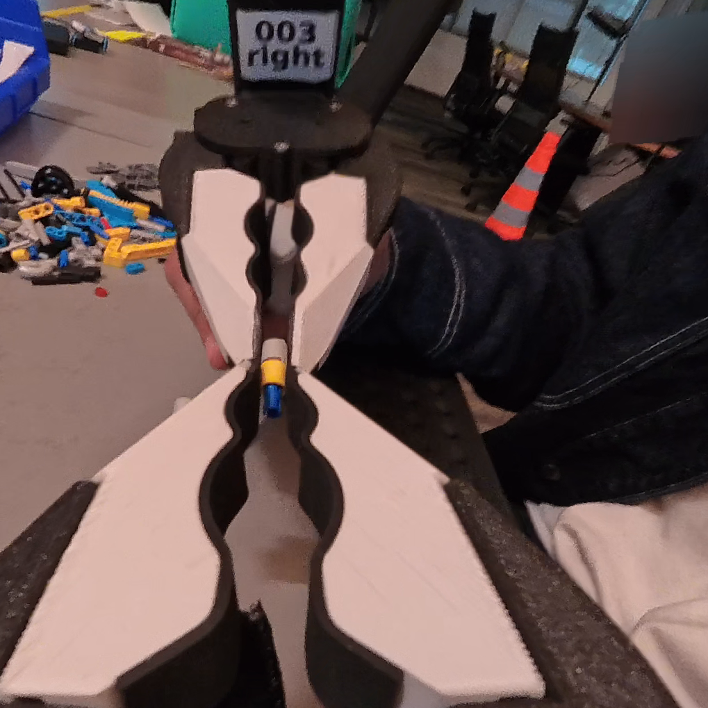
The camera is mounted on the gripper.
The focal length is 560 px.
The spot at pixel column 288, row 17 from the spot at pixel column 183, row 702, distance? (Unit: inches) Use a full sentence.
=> The actual distance between the spot at pixel column 288, row 17 and the spot at pixel column 183, row 702 is close to 9.3in.
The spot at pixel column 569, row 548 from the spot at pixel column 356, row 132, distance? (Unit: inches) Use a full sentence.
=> The actual distance between the spot at pixel column 569, row 548 and the spot at pixel column 356, row 132 is close to 11.0in.
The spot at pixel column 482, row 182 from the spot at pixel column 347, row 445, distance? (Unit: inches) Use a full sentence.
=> The actual distance between the spot at pixel column 482, row 182 and the spot at pixel column 347, row 445 is close to 180.4in.
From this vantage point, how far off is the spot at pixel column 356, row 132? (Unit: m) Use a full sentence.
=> The distance between the lens and the spot at pixel column 356, row 132 is 0.239m.
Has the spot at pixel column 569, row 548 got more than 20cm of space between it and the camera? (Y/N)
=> Y
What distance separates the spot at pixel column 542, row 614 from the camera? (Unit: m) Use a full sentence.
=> From the viewpoint of this photo, the spot at pixel column 542, row 614 is 0.072m away.
